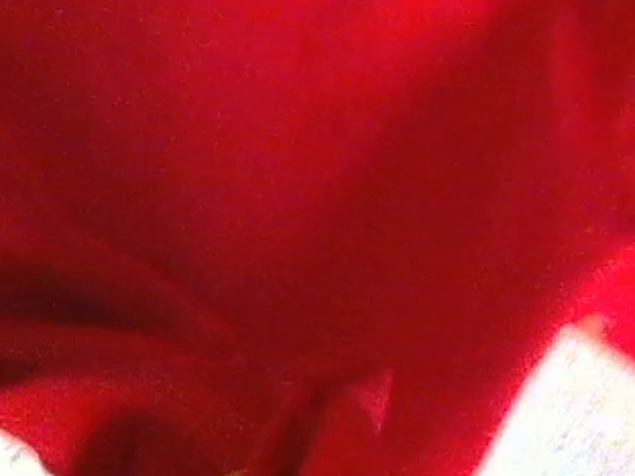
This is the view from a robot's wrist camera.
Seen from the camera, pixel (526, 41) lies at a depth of 14 centimeters.
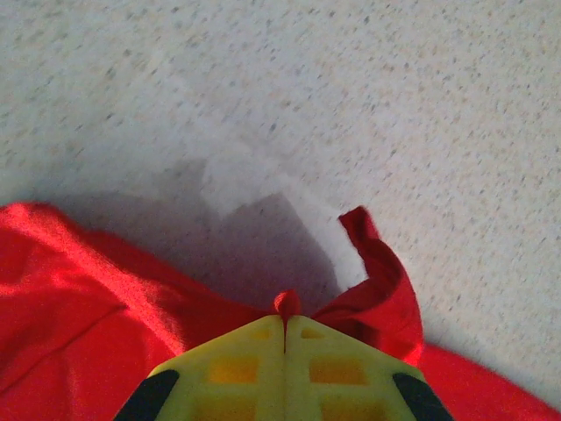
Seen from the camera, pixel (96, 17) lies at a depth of 20 centimeters.
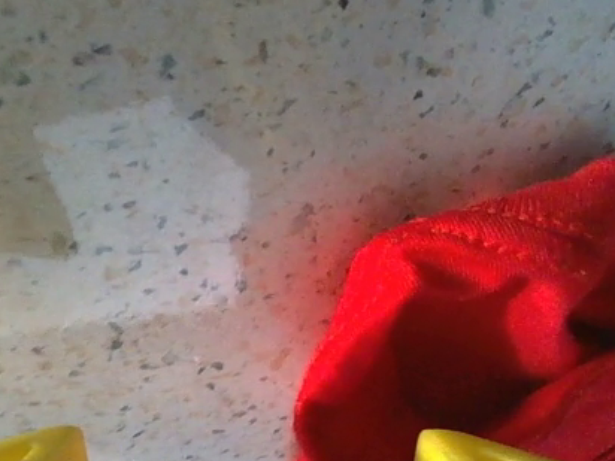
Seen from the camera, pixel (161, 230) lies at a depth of 10 centimeters.
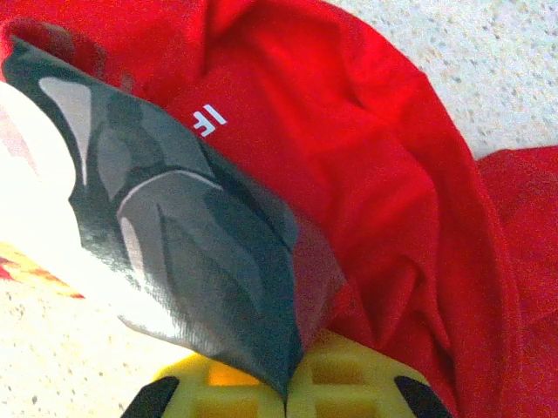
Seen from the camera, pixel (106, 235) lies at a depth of 7 centimeters.
